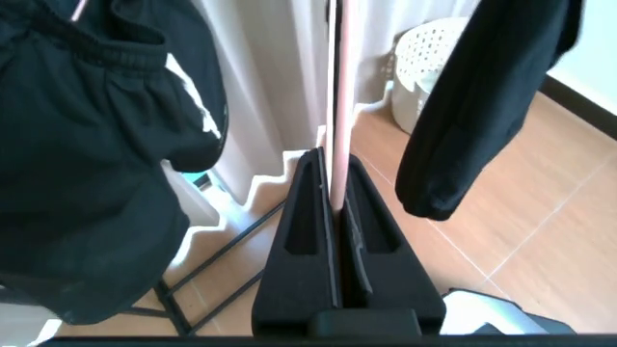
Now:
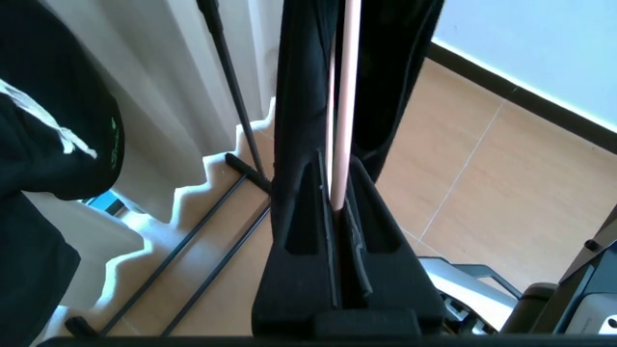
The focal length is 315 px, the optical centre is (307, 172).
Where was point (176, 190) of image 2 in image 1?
[255, 177]
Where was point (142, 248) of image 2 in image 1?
[217, 224]
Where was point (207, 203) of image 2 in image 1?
[281, 195]
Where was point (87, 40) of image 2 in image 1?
[221, 36]
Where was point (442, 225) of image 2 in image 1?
[518, 267]
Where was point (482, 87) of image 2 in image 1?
[594, 126]
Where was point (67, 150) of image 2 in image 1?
[205, 129]
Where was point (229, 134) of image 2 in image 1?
[314, 133]
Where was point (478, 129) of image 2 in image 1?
[580, 173]
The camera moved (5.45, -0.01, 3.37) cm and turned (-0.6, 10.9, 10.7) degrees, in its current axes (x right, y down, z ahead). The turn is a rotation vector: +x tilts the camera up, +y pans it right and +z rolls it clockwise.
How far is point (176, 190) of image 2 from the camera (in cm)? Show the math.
Same point in image 1: (255, 177)
Lens distortion: small
Corrected for the turn = (255, 177) rotated by (0.6, -10.9, -10.7) degrees = (193, 190)
Shift in x = 193 - 176 = 17 px
Pixels from centre = 193 - 307 = -114 px
Depth = (focal length × move right - pixels from centre × move ahead) / shift = (315 × 5.45 - (-114) × 3.37) / 17 = (1716.75 - (-384.18)) / 17 = 2100.93 / 17 = 123.6 cm
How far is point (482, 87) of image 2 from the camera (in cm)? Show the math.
Same point in image 1: (594, 126)
Lens distortion: small
Corrected for the turn = (594, 126) rotated by (0.6, -10.9, -10.7) degrees = (489, 88)
Shift in x = 489 - 482 = 7 px, too small to triangulate
Depth by eye ≈ 142.7 cm
